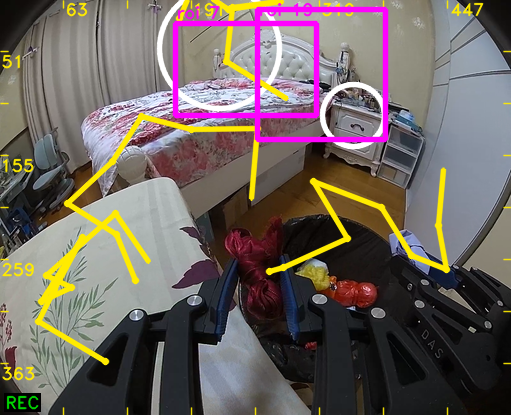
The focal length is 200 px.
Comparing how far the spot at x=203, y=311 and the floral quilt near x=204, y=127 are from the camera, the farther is the floral quilt near x=204, y=127.
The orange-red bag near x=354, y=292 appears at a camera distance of 0.28 m.
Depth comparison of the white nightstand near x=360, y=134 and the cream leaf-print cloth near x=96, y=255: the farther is the white nightstand.
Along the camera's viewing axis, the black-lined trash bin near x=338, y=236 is 0.34 m out.
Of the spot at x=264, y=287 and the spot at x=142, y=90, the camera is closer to the spot at x=264, y=287.
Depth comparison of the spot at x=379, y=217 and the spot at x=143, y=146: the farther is the spot at x=379, y=217.
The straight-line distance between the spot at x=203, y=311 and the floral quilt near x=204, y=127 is 0.69 m.
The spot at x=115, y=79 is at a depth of 1.63 m.
